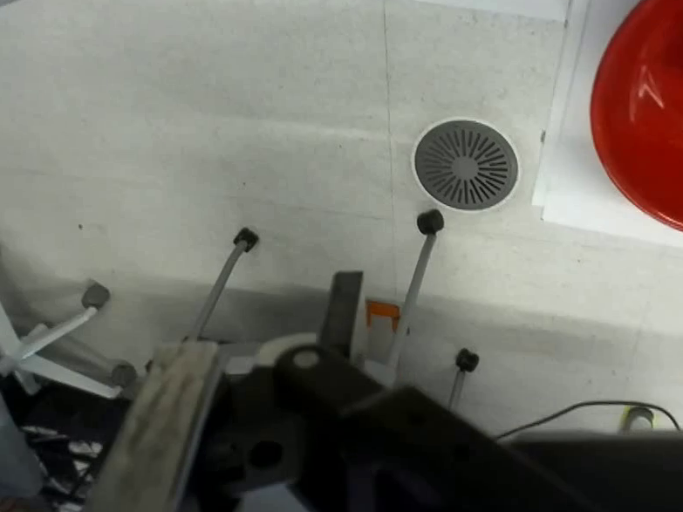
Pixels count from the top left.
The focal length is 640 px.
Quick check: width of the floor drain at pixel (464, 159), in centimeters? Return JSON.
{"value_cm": 23.6}
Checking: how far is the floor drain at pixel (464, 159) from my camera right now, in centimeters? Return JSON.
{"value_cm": 140.9}
